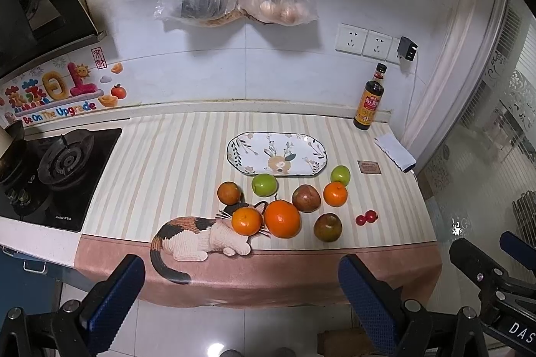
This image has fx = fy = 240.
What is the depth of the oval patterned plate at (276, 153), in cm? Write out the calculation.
Actual size: about 27.6 cm
Edge pixels: (227, 152), (326, 156)
Size in pixels = sqrt((326 - 227)^2 + (156 - 152)^2) = 99 px
Depth = focal length * actual size / size in pixels = 240 * 27.6 / 99 = 66.9 cm
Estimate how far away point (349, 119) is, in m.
0.754
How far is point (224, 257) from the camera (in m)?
0.490
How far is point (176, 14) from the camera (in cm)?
39.2
